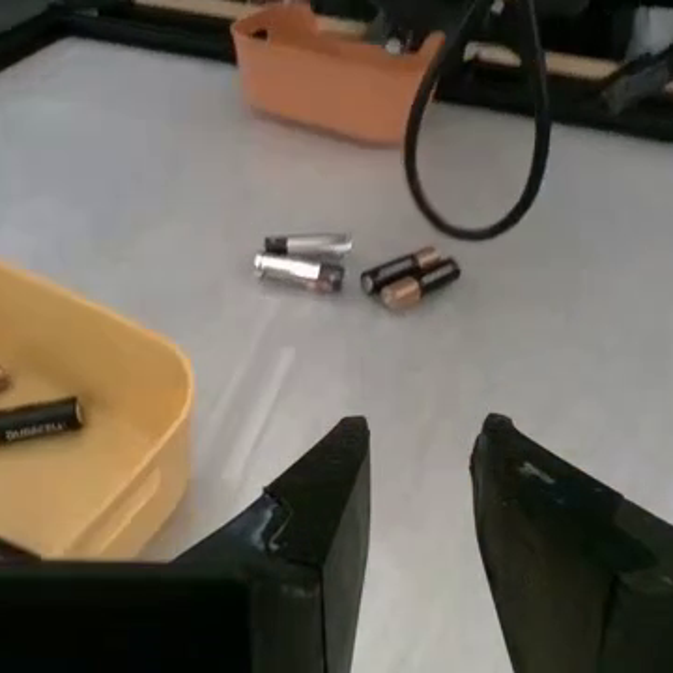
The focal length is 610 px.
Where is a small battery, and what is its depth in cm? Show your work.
Pixel: (316, 277)
Edges: (255, 267), (340, 280)
Span in the image = sqrt((340 - 255)^2 + (280 - 267)^2) = 86 px
Real span ≈ 4.7 cm
Depth = focal length * real span / span in the image = 610 * 4.7 / 86 = 33.3 cm
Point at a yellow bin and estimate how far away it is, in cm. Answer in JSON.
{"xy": [75, 492], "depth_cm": 23.2}
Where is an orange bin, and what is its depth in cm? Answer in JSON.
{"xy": [326, 81], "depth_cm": 42.7}
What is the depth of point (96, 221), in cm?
36.3
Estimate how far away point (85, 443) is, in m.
0.25
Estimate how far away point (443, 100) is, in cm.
51.9
